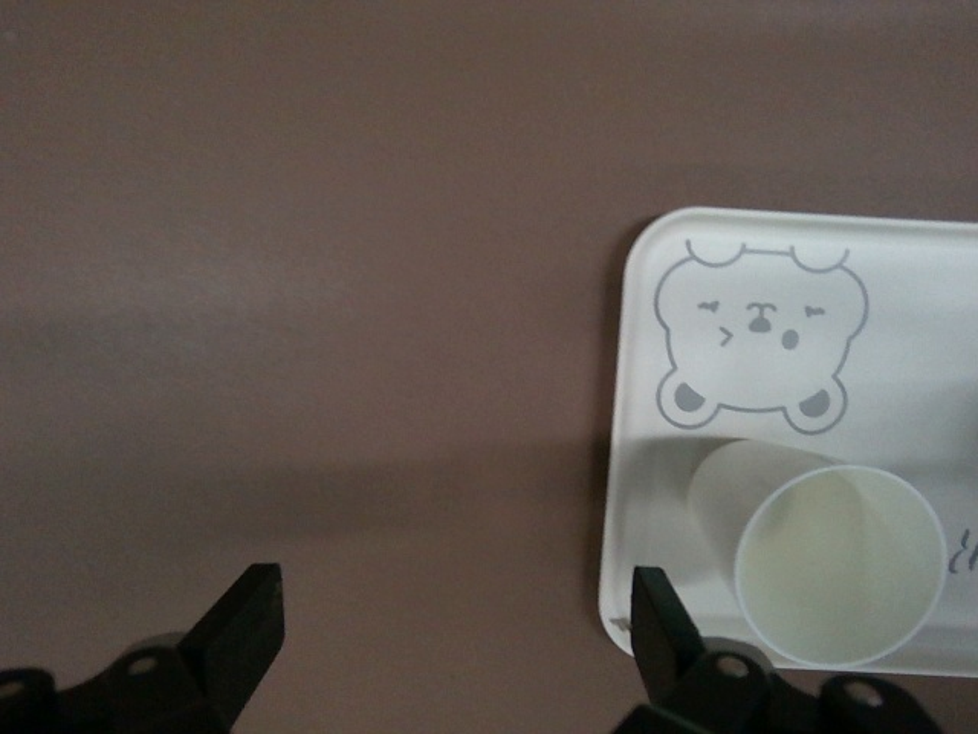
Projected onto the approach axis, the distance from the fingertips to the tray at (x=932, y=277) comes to 128 millimetres.
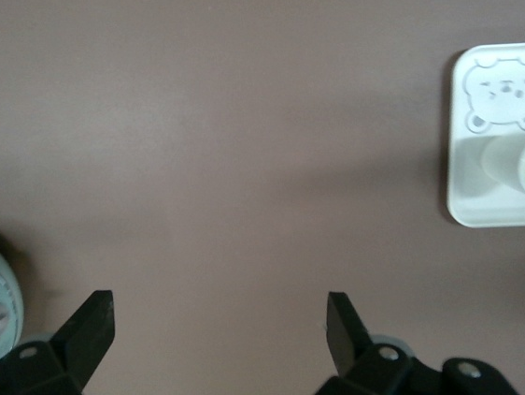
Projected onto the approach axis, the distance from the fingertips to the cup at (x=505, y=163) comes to 237 millimetres.
